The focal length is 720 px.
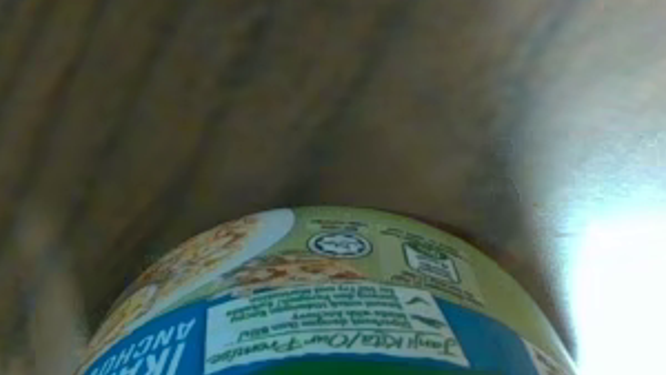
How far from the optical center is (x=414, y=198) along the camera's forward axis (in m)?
0.094

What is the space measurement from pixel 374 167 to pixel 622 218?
33 mm

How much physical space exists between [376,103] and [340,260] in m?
0.021

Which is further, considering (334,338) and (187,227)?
(187,227)

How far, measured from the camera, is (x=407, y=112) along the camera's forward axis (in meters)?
0.090

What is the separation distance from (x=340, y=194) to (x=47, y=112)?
3.8 centimetres

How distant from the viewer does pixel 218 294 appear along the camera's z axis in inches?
3.03

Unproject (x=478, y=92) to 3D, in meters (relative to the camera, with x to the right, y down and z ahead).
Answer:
(0.018, -0.011, 0.089)

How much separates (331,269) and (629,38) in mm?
45

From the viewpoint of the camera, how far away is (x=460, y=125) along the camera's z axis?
0.091 meters

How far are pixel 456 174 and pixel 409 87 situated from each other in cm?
1.3

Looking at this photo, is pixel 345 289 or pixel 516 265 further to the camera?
pixel 516 265

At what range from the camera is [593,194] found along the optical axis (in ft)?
0.306

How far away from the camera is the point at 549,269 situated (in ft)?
0.318

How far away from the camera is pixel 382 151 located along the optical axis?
9.2cm

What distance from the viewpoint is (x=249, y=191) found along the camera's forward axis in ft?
0.307

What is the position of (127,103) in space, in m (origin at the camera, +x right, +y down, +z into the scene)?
(-0.026, -0.010, 0.090)

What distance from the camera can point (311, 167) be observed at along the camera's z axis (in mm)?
93

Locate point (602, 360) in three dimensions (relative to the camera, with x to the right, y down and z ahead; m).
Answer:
(0.038, 0.025, 0.101)

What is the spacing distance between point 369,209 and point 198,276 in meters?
0.024

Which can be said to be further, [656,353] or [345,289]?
[656,353]
